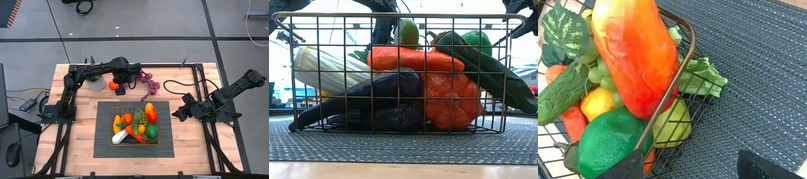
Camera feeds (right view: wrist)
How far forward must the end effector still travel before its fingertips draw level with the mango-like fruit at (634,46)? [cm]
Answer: For the fingertips to be even with the mango-like fruit at (634,46), the arm must advance 9.6 centimetres.
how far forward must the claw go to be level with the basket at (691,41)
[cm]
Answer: Moving straight along its axis, the tool tip reaches the level of the basket at (691,41) after 10.6 centimetres.
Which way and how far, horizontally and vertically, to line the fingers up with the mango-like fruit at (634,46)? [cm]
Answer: Aiming the tool tip at the mango-like fruit at (634,46) without moving forward requires 3.6 centimetres left and 3.9 centimetres up.
